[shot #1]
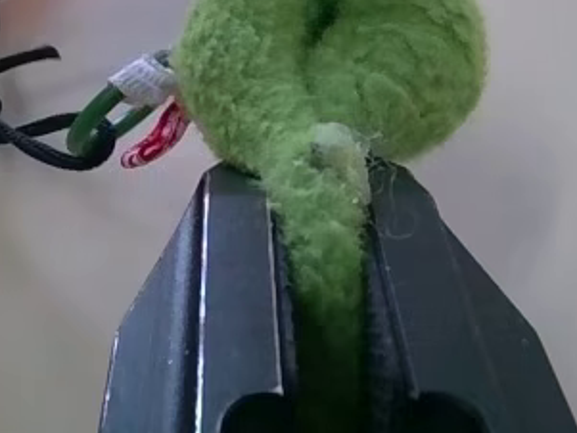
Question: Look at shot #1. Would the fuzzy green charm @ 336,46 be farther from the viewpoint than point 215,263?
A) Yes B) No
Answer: A

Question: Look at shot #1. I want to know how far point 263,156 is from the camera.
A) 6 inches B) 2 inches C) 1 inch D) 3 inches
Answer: D

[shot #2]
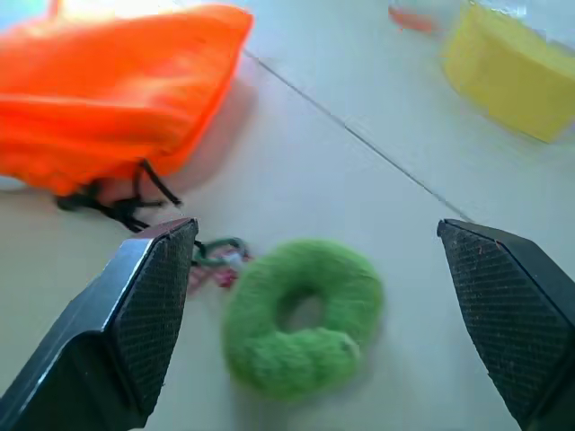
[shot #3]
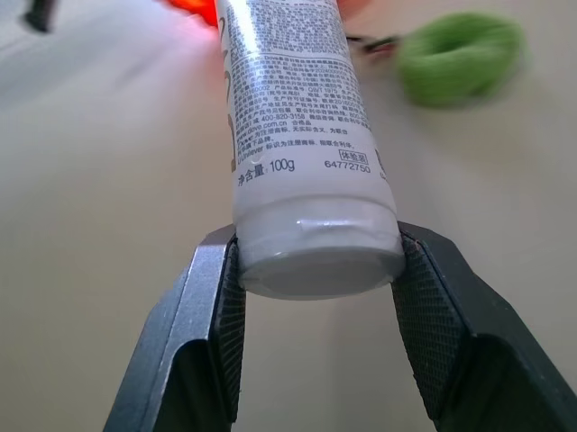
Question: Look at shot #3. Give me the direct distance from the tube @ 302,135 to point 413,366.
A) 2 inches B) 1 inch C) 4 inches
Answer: A

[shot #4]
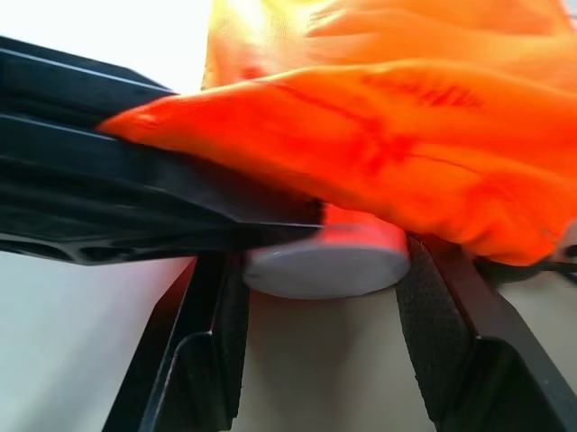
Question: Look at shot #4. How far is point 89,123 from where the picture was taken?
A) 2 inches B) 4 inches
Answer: A

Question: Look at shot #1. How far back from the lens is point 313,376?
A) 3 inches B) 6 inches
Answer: A

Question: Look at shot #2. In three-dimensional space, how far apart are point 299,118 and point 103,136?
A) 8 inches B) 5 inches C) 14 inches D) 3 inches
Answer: B

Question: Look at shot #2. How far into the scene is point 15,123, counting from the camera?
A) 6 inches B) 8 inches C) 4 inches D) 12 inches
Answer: A

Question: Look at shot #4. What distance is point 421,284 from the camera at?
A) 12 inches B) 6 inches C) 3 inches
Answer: C

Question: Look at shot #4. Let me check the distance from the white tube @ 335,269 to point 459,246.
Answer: 1 inch

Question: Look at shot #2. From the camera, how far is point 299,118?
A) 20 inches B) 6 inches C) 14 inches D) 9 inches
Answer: D

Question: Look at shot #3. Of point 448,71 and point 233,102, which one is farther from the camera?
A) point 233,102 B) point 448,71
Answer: B

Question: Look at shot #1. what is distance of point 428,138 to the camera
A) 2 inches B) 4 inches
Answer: B

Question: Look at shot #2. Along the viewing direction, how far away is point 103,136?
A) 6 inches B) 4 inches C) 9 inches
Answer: A

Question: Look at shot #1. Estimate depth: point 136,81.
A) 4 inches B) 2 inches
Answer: A

